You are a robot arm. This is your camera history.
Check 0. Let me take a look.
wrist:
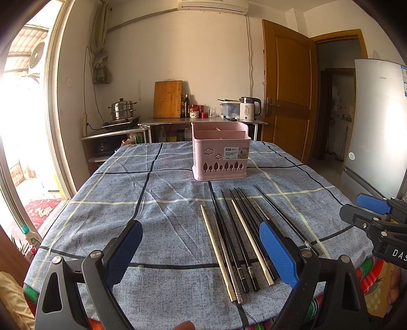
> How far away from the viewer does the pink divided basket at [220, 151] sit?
0.381 metres
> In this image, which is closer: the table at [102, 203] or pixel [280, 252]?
pixel [280, 252]
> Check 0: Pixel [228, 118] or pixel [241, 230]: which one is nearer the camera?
pixel [241, 230]
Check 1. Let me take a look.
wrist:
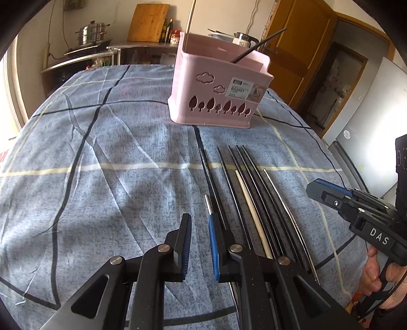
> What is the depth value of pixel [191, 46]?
0.166 metres
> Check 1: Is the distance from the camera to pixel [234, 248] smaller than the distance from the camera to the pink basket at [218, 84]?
yes
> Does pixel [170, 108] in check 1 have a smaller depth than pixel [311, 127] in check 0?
yes
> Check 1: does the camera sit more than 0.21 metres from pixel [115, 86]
yes
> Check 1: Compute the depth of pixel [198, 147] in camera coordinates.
0.204 metres
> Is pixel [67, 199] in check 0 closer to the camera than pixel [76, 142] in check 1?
no
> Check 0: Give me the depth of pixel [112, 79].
1.360 metres
